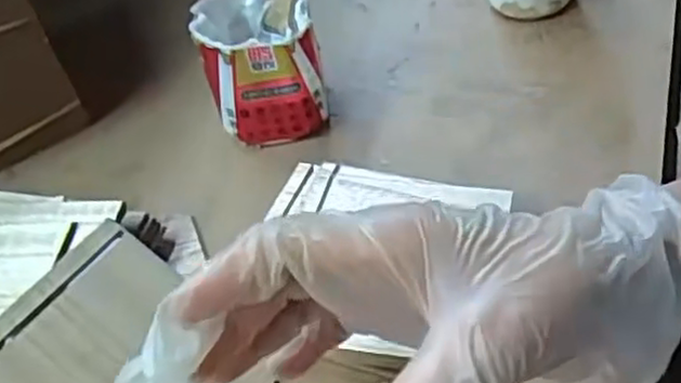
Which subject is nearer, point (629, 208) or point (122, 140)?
point (629, 208)

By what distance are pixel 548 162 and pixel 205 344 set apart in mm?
254

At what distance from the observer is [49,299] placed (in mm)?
343

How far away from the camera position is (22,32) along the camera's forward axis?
45.2 centimetres

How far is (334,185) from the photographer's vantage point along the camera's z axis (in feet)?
1.348

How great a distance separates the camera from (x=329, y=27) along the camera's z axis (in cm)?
54.6

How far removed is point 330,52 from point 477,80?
104mm

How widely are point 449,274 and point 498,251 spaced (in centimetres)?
1.9

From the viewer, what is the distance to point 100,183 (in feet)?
1.579

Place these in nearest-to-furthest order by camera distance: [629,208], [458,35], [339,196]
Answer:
[629,208] < [339,196] < [458,35]

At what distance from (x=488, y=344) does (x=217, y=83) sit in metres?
0.278

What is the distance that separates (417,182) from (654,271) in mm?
166

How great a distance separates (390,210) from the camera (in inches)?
9.90

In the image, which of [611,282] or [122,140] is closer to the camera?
[611,282]

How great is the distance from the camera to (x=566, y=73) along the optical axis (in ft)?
1.593

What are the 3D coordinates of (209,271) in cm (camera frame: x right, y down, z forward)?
(-3.9, 2.4, 24.2)

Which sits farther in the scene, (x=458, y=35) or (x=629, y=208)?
(x=458, y=35)

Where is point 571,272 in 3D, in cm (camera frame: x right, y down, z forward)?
(7.4, 2.6, 23.7)

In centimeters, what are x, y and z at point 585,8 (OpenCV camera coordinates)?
(17.7, -13.3, 52.4)

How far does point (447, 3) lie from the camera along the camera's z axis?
555 millimetres

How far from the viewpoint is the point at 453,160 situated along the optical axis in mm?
445

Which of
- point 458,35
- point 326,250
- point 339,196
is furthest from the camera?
point 458,35

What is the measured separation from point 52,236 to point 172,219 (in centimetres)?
7.3
